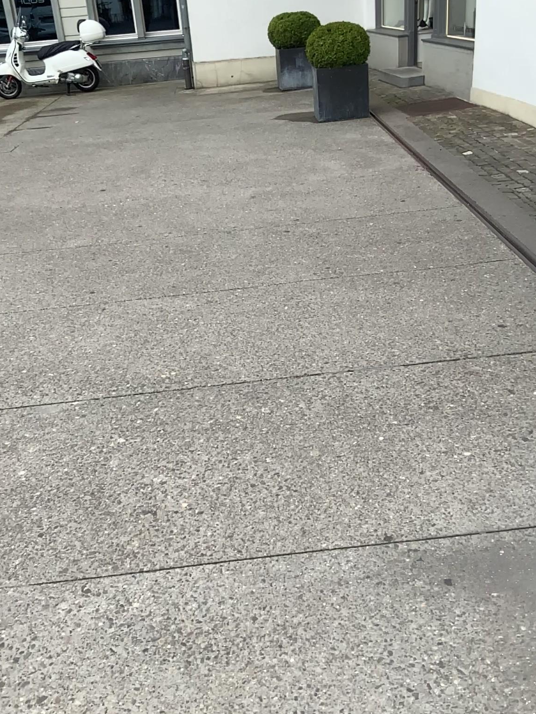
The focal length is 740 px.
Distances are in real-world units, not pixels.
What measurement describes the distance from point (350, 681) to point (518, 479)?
0.97 meters

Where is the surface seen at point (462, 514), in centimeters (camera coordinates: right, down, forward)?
(62, 50, 235)

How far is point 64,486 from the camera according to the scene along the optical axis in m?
2.68

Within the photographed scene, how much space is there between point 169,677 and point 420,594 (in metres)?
0.71

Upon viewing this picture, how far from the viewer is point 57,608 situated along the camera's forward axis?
2.15 meters

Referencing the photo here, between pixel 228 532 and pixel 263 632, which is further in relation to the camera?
pixel 228 532

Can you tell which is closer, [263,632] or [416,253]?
[263,632]

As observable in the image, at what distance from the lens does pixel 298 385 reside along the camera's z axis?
3181 mm

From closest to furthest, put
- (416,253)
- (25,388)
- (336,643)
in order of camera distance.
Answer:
1. (336,643)
2. (25,388)
3. (416,253)

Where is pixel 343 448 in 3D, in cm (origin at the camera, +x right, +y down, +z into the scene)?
(28, 34, 274)

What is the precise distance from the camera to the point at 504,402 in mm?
2898

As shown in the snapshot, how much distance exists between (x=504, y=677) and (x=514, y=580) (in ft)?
1.10

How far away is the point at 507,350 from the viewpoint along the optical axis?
3.28 m

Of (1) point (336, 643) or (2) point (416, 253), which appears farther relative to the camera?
(2) point (416, 253)

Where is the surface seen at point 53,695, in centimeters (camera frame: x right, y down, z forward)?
(-54, 85, 189)

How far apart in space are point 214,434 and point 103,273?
209cm

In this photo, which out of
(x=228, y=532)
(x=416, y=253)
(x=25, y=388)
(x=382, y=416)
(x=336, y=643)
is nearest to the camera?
(x=336, y=643)

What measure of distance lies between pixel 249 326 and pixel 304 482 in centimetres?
135

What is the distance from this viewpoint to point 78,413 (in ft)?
10.3

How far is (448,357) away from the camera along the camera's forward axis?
10.8 ft

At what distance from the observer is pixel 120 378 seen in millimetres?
3383

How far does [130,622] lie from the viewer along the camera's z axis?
81.8 inches

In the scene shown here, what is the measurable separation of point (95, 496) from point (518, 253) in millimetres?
2897
